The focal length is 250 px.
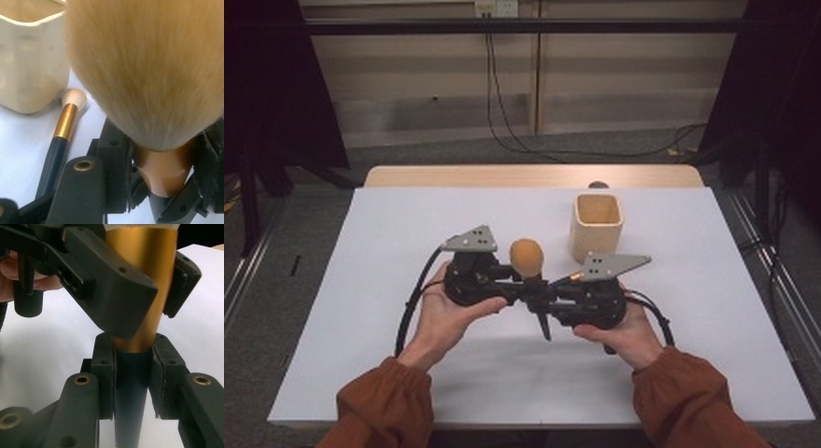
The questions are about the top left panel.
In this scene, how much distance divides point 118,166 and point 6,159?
191 mm

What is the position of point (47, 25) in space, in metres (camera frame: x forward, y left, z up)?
(0.219, 0.055, 0.075)

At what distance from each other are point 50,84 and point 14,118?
0.053 metres

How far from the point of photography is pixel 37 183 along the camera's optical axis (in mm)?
227

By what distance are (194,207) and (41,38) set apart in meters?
0.187

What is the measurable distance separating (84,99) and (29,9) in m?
0.116

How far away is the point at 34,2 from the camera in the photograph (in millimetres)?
275

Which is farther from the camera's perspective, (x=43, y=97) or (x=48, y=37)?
(x=43, y=97)

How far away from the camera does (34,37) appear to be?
21.5cm

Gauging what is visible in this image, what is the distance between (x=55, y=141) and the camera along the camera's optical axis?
245 millimetres

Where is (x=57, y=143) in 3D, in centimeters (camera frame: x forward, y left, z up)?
(24.3, 5.1, -3.0)

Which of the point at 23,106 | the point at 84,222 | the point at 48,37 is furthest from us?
the point at 23,106

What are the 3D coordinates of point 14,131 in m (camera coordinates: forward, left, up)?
(0.263, 0.099, -0.020)

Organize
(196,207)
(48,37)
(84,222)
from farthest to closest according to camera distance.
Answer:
(48,37) > (196,207) > (84,222)

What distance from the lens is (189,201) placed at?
92 mm

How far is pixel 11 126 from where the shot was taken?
26.6 centimetres

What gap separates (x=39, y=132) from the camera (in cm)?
26.7

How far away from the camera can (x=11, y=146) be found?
9.81 inches

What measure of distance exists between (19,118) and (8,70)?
59mm

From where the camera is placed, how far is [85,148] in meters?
0.264

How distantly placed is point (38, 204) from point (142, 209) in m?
0.177

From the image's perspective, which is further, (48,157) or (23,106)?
(23,106)
